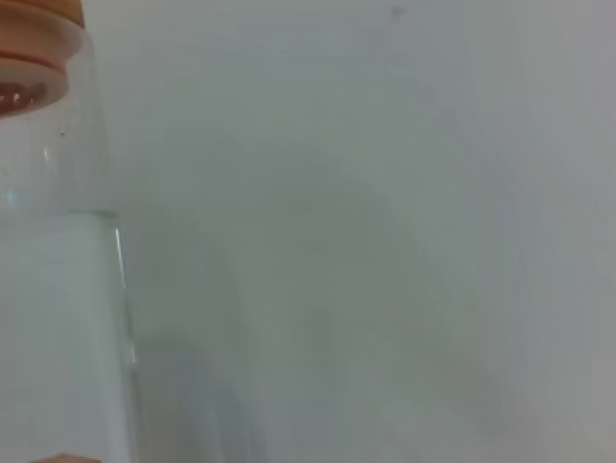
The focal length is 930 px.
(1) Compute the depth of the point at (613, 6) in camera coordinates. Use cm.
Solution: 39.4
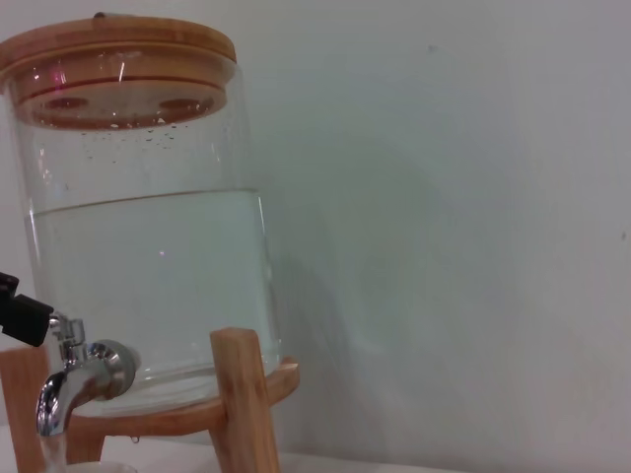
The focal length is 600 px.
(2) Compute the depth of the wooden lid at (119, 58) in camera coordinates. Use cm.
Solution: 32.9
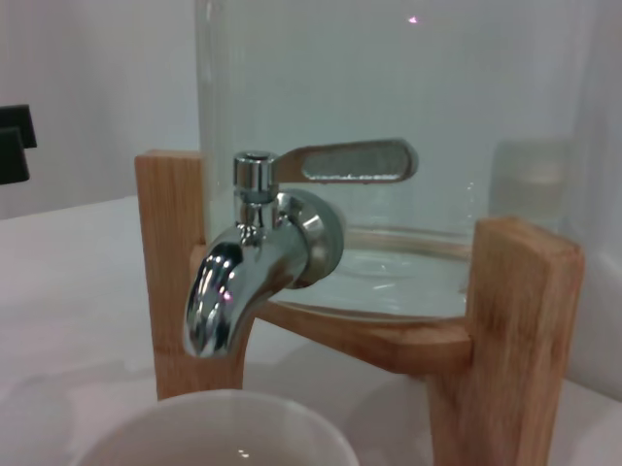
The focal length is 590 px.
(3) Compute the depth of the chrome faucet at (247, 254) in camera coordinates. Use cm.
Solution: 17.6
